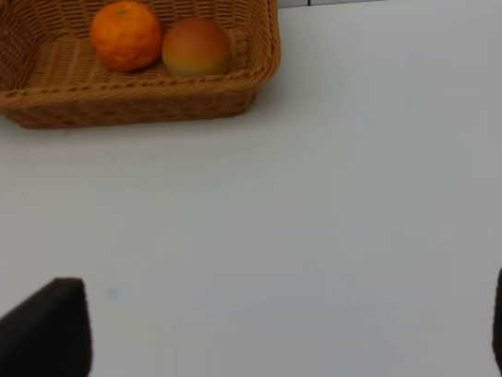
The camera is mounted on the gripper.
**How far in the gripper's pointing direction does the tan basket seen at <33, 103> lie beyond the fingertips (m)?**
I'd say 0.370 metres.

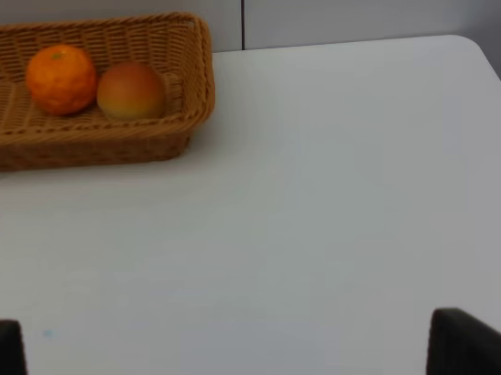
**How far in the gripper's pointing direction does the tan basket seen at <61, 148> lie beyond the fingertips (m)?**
I'd say 0.396 metres.

